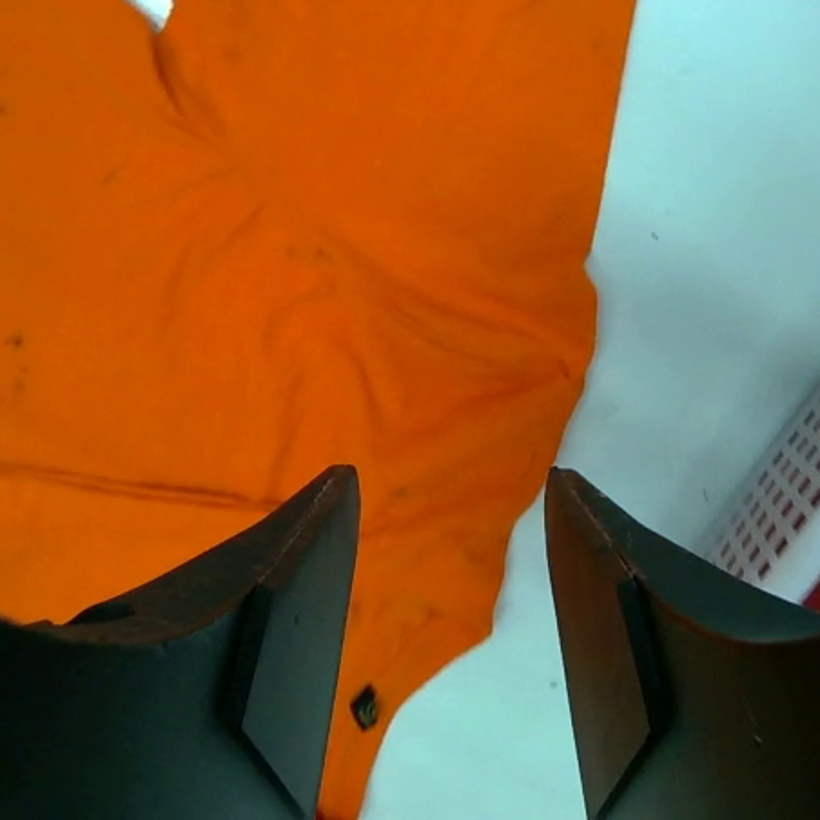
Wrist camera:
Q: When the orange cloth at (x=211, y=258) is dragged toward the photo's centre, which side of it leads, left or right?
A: Right.
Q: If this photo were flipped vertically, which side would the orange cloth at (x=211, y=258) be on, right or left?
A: Left.
